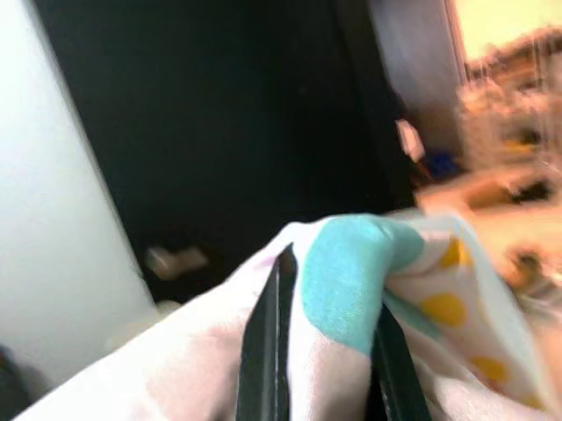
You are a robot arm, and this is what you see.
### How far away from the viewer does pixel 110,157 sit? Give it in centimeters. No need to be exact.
~86 cm

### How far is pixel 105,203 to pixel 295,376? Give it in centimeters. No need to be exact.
~92 cm

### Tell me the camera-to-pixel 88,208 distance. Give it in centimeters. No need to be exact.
~87 cm

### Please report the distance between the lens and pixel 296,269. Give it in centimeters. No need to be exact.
~7 cm

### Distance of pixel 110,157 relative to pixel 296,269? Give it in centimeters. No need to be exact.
~89 cm

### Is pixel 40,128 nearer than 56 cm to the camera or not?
No

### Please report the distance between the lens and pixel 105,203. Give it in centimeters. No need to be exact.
~88 cm

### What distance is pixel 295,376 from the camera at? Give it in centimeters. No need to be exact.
~6 cm

